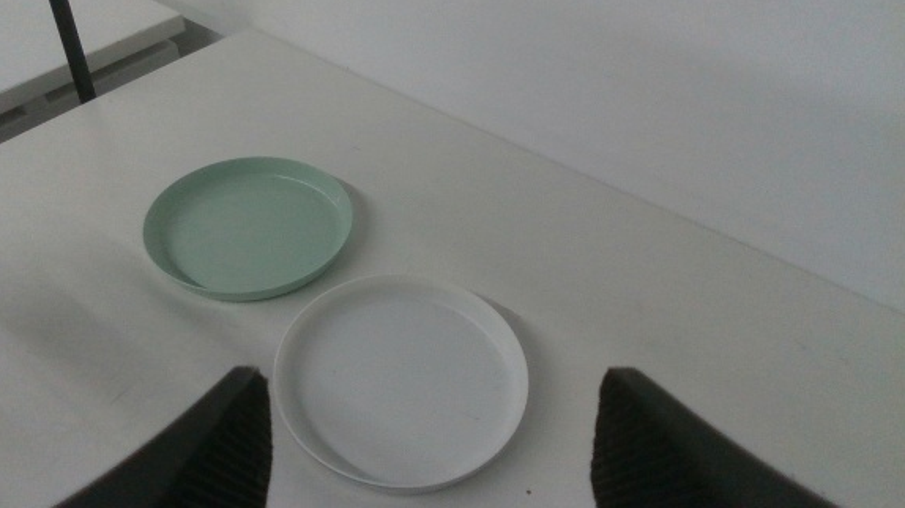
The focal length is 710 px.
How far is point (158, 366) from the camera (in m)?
0.549
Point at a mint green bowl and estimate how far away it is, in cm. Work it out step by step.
Location: (248, 223)
Edge pixels: (144, 229), (350, 229)
Apparent size = 350 - 144 = 206 px
True size: about 18.5 cm
Distance = focal length * true size / apparent size = 710 * 18.5 / 206 = 63.8 cm
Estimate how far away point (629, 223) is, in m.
0.675
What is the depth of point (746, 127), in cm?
60.1
